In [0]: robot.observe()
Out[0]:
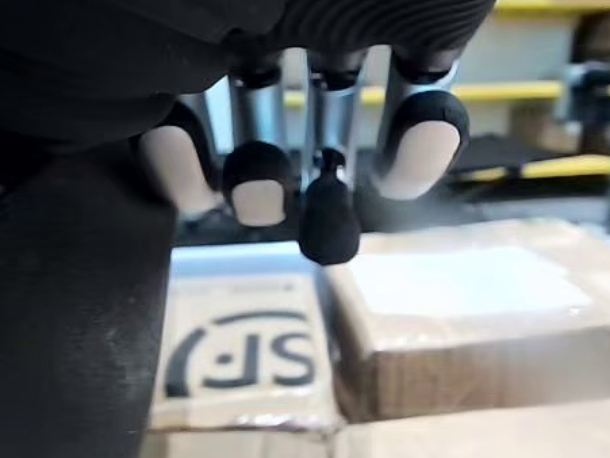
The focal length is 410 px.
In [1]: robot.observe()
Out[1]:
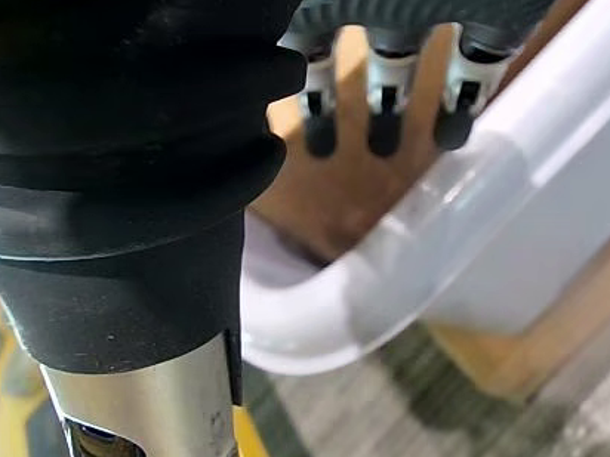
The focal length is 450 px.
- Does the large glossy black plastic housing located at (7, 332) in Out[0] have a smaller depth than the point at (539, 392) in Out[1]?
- Yes.
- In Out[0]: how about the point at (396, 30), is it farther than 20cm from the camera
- No.
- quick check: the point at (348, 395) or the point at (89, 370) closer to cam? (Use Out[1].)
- The point at (89, 370).
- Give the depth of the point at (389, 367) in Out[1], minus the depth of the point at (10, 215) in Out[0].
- 55.2cm.
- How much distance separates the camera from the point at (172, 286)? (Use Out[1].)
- 7.9cm.
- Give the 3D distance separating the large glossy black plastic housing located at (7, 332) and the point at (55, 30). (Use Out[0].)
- 4.1cm.
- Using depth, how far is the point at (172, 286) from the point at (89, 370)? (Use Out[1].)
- 2.2cm.
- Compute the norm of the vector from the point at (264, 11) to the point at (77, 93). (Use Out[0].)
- 3.1cm.
